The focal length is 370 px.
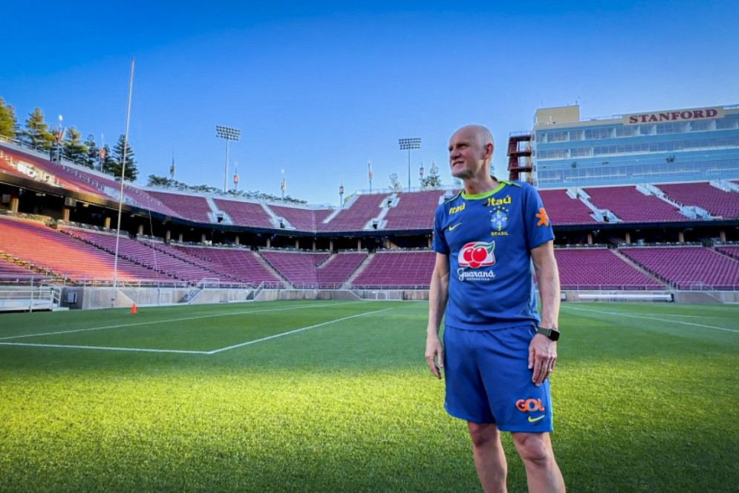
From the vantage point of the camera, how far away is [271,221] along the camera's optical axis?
1997 inches

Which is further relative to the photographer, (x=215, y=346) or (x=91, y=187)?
(x=91, y=187)

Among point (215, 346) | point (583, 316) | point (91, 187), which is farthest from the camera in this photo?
point (91, 187)

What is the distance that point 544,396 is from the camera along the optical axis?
5.84ft

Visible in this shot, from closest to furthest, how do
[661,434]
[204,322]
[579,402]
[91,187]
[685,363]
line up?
[661,434]
[579,402]
[685,363]
[204,322]
[91,187]

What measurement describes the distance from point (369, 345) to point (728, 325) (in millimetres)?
11340

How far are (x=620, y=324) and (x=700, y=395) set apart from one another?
8519 mm

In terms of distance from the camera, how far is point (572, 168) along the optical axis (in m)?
58.4

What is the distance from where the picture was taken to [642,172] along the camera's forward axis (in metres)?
55.3

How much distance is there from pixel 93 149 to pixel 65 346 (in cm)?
7635

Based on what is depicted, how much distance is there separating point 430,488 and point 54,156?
48.3 metres

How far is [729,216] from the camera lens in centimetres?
4003

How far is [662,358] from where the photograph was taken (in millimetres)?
5996

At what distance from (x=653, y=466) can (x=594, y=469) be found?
1.29ft

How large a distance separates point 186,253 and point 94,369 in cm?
3867

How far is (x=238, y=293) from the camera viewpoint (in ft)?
106

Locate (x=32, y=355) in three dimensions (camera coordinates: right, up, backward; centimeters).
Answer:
(-544, -176, -596)

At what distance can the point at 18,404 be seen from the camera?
141 inches

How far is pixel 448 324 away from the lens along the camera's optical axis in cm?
214

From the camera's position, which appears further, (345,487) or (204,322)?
(204,322)

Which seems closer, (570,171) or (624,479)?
(624,479)

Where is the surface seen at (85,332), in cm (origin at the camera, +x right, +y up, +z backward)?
(-692, -210, -900)

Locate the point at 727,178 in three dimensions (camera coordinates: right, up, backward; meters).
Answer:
(50.70, 9.68, -52.38)
